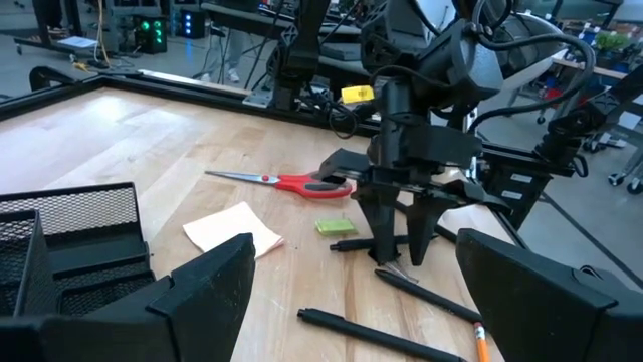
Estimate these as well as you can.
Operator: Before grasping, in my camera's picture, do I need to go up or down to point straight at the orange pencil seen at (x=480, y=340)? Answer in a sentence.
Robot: Aiming the end effector at the orange pencil seen at (x=480, y=340) requires, in the camera image, a move down.
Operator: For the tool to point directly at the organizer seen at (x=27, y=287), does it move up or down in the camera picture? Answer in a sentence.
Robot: For pointing at the organizer seen at (x=27, y=287), the required shift in the wrist image is down.
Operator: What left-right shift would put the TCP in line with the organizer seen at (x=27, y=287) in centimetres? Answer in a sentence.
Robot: With respect to the gripper tips, the lateral displacement of the organizer seen at (x=27, y=287) is 14.0 centimetres to the left.
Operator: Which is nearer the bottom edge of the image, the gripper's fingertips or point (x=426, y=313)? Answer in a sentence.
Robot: Point (x=426, y=313) is closer to the bottom edge than the gripper's fingertips.
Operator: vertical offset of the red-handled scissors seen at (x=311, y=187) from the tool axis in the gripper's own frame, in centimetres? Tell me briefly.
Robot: Go 9.5 centimetres down.
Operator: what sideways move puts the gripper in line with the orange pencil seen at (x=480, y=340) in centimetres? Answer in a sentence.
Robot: Measured left/right from the fingertips, the orange pencil seen at (x=480, y=340) sits 12.1 centimetres to the right.
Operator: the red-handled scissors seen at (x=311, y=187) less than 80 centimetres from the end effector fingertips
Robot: yes
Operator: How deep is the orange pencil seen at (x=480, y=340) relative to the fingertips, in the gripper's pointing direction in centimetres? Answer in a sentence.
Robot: To be level with the orange pencil seen at (x=480, y=340), the gripper must still advance 11.4 centimetres.
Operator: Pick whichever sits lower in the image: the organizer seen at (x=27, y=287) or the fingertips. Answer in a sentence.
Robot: In the image, the organizer seen at (x=27, y=287) appears lower than the fingertips.
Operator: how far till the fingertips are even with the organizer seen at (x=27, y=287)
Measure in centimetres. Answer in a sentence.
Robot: The approach-axis offset between the TCP and the organizer seen at (x=27, y=287) is 2.0 centimetres.
